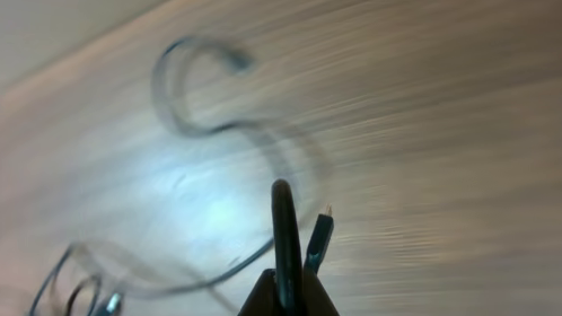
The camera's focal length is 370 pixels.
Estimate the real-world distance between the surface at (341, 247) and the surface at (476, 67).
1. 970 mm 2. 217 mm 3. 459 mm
2
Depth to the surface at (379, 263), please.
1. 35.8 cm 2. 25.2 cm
1
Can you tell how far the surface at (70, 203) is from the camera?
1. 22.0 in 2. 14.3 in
1
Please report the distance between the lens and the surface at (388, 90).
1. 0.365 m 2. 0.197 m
1
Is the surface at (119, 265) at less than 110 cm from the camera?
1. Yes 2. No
1
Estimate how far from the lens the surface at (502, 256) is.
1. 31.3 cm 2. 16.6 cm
1
